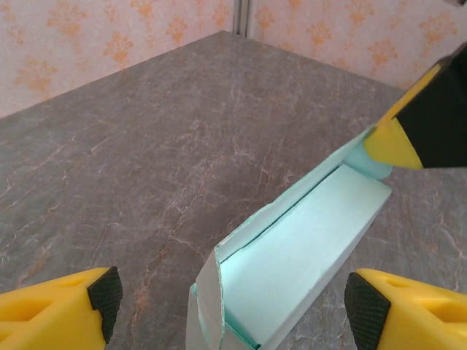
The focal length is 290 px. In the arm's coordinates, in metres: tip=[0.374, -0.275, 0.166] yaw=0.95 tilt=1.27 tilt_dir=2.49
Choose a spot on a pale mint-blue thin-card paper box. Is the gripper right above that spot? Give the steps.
Pale mint-blue thin-card paper box: at (261, 277)
Spot straight below the gripper: (225, 332)
Gap right in the image ~ 0.018 m
Gap up in the image ~ 0.025 m
Image right, in the arm's axes = (cos(yaw), sin(yaw)) = (cos(0.95), sin(0.95)) = (0.582, 0.813)
Image up, in the arm's axes = (-sin(yaw), cos(yaw)) = (-0.813, 0.582)
Move = gap right * image right + gap up * image up = 0.018 * (0.582, 0.813) + 0.025 * (-0.813, 0.582) = (-0.010, 0.029) m
New position = tip + move = (0.374, -0.275) + (-0.010, 0.029) = (0.364, -0.246) m
Length of the move = sqrt((-0.010)**2 + 0.029**2) = 0.031 m
Lined up (within 0.02 m)? 0.031 >= 0.02, so no
